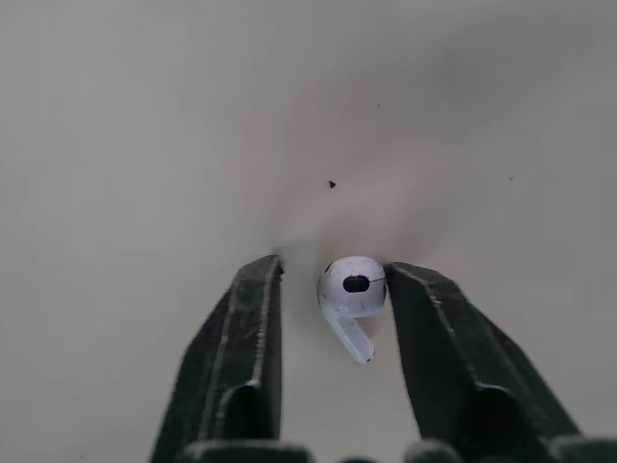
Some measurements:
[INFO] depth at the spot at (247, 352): 64 millimetres
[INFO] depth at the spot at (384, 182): 102 millimetres
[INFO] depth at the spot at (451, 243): 107 millimetres
